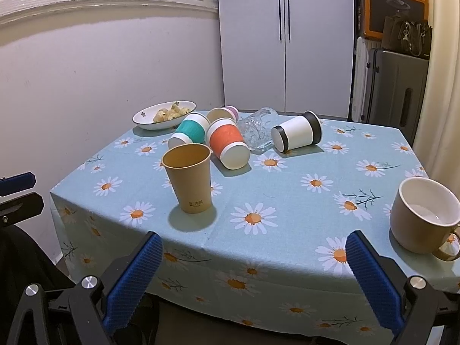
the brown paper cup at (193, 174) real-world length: 102mm
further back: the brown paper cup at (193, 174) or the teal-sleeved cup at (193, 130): the teal-sleeved cup
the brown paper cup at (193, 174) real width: 56mm
